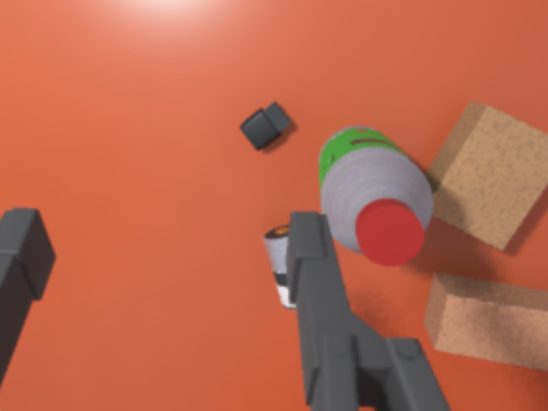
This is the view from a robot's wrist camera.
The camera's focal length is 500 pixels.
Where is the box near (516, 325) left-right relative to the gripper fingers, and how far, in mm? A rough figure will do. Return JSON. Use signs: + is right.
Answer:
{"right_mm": 224}
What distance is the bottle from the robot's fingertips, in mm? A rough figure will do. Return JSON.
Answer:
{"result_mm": 143}
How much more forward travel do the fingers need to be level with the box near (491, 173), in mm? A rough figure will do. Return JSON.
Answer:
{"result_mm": 160}
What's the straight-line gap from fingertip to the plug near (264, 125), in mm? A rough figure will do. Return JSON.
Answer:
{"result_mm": 249}
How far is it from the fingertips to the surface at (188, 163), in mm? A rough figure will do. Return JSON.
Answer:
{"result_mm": 274}
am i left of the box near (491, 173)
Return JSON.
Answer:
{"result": true}
